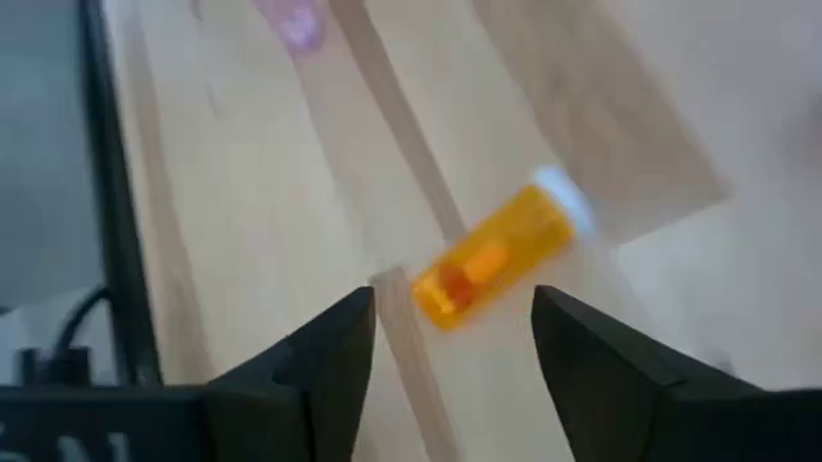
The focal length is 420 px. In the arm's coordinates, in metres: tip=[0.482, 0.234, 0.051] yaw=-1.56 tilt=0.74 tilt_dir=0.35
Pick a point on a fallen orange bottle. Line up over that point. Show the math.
Fallen orange bottle: pixel (495, 257)
Where the gripper would land: (481, 322)
Offset right in the image ~ 0.007 m
Offset up in the image ~ 0.021 m
Image right, in the arm's axes = (cos(yaw), sin(yaw)) = (cos(-1.56), sin(-1.56)) = (0.011, -1.000)
Image up, in the arm's axes = (-sin(yaw), cos(yaw)) = (1.000, 0.011)
Move = offset right * image right + offset up * image up = 0.007 * (0.011, -1.000) + 0.021 * (1.000, 0.011) = (0.021, -0.007) m
New position = tip + move = (0.482, 0.234) + (0.021, -0.007) = (0.503, 0.227) m
Distance to move = sqrt(0.021**2 + (-0.007)**2) = 0.022 m
Lined up to begin with (within 0.02 m)? 0.022 >= 0.02, so no
